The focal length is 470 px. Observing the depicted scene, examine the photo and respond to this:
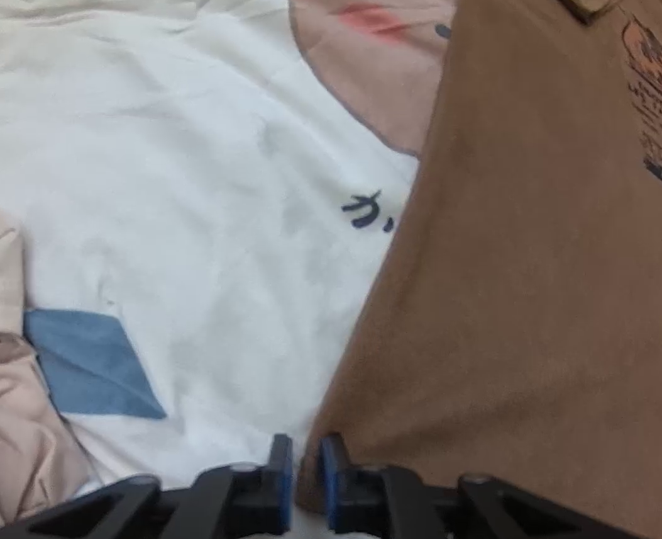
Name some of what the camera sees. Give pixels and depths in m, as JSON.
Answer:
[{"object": "brown T-shirt", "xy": [577, 302], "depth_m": 0.193}]

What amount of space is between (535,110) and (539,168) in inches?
1.48

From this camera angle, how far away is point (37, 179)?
145mm

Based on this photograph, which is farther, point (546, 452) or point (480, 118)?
point (480, 118)

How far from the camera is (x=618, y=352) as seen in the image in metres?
0.192

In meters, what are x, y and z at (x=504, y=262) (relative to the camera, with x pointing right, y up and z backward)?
(0.072, 0.004, -0.184)

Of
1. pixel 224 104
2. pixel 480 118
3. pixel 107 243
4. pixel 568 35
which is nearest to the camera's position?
pixel 107 243

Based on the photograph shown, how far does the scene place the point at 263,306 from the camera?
159 mm

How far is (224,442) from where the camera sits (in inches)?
5.68

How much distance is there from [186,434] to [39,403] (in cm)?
5.1

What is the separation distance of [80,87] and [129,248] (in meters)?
0.075

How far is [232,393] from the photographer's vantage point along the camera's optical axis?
14.9 cm

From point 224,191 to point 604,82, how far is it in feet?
0.832

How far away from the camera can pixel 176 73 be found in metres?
0.170

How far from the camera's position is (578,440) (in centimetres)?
17.5

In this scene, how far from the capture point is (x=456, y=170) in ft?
0.626

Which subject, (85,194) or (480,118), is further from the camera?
(480,118)

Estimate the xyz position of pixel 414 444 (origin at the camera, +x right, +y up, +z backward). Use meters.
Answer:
(0.029, -0.059, -0.149)
